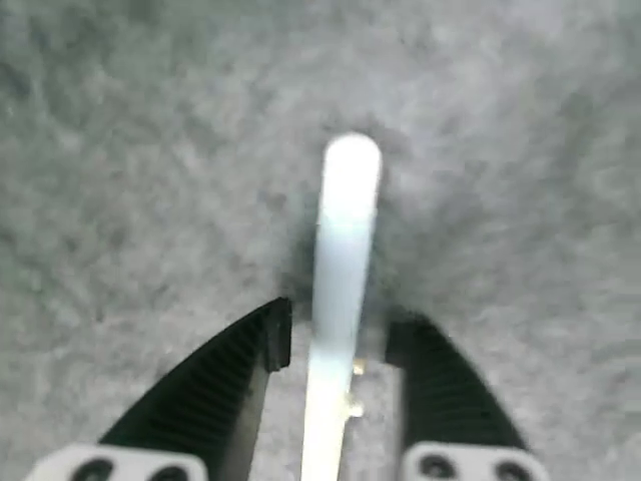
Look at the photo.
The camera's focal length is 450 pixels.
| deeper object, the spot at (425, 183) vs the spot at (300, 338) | spot at (300, 338) |
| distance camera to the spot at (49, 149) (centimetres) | 10.0 |
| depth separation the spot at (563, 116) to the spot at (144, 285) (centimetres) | 2.4 |
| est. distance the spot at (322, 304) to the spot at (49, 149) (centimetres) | 7.0 |
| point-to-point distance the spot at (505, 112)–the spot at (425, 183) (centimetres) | 2.2 |
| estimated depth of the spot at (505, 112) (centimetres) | 9.4 |
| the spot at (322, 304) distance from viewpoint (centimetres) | 10.8 |
